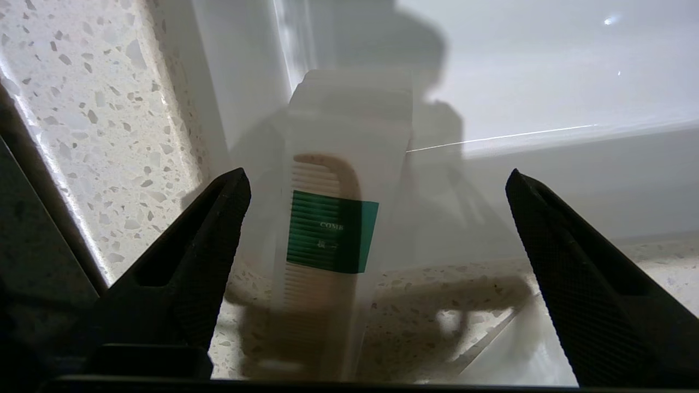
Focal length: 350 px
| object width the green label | 1.1 inches. |
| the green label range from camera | 4.8 inches. |
